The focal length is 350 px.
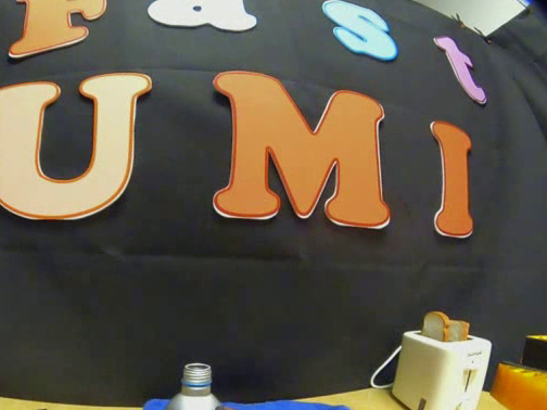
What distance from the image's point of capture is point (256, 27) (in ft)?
2.539

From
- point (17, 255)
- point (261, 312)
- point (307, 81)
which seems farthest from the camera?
point (307, 81)

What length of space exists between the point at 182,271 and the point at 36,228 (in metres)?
0.271

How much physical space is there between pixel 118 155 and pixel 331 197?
16.02 inches

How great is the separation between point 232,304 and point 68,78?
2.001 ft

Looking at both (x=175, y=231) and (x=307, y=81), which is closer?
(x=175, y=231)

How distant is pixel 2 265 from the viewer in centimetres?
44.4

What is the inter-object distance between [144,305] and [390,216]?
534 millimetres

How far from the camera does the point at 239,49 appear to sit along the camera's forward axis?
0.731 m

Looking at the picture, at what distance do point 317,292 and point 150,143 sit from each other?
43.6 centimetres

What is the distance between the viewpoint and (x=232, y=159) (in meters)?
0.635

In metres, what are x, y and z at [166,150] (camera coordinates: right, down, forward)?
(-0.184, -0.115, 0.600)

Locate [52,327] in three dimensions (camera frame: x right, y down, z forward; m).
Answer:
(-0.364, 0.233, 0.462)

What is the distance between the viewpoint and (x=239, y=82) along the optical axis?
2.250ft

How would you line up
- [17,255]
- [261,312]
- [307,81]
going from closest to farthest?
[17,255] → [261,312] → [307,81]

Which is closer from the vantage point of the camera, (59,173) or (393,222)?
(59,173)

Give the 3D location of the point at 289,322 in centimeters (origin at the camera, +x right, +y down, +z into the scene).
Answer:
(4.0, 24.2, 62.3)

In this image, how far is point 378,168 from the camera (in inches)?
28.76

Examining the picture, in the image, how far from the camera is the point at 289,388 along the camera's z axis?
61.9 cm

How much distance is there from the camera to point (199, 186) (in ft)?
1.981

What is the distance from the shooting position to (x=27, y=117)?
53.8cm

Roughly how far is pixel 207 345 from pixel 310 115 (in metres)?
0.558

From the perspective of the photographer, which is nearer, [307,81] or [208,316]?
[208,316]
